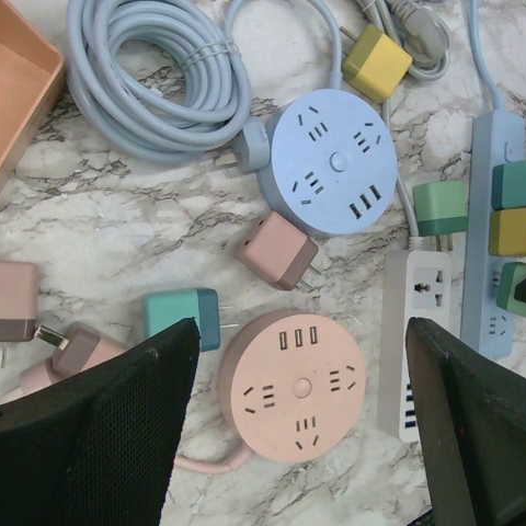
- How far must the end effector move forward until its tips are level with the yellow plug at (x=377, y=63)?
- 27.4 centimetres
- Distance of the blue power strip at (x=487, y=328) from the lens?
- 43.4 centimetres
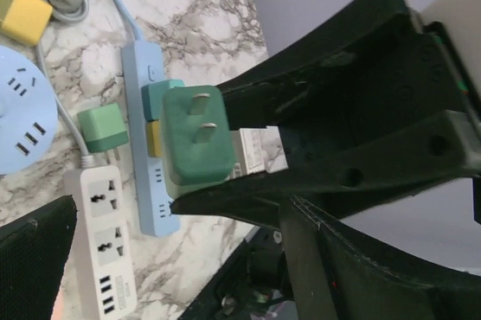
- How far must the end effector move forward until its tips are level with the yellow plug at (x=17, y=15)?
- 21.7 centimetres
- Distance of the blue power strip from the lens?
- 43.3 centimetres
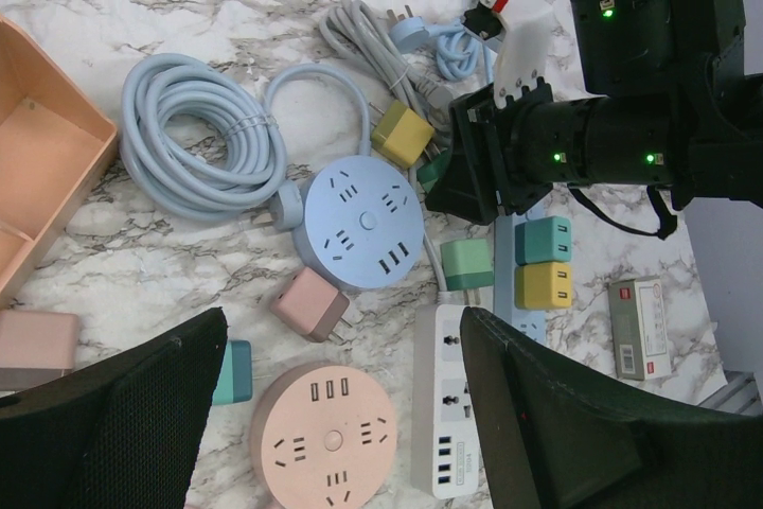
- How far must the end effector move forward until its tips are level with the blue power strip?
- 15.4 centimetres
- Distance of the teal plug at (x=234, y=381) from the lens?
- 30.5 centimetres
